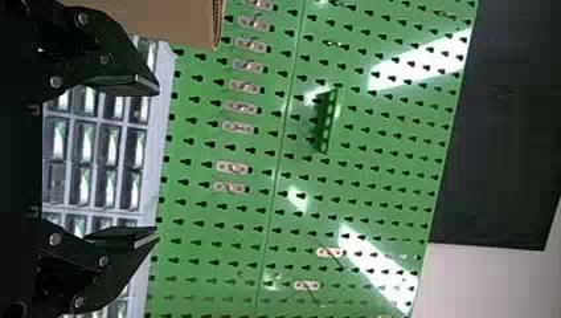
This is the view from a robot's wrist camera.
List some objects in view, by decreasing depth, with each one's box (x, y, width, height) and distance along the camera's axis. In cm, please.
1. black panel: [431, 0, 130, 250], 97.5 cm
2. small metal bracket: [316, 248, 28, 10], 75.6 cm
3. small metal bracket: [292, 281, 30, 11], 75.1 cm
4. green perforated pegboard: [147, 0, 329, 318], 71.7 cm
5. small metal bracket: [213, 182, 34, 13], 68.5 cm
6. small metal bracket: [216, 162, 34, 13], 67.6 cm
7. small metal bracket: [222, 121, 35, 14], 67.6 cm
8. small metal bracket: [225, 101, 33, 14], 67.1 cm
9. small metal bracket: [228, 80, 35, 15], 66.5 cm
10. small metal bracket: [234, 37, 33, 16], 66.4 cm
11. small metal bracket: [233, 58, 32, 16], 66.1 cm
12. small metal bracket: [238, 16, 33, 16], 65.9 cm

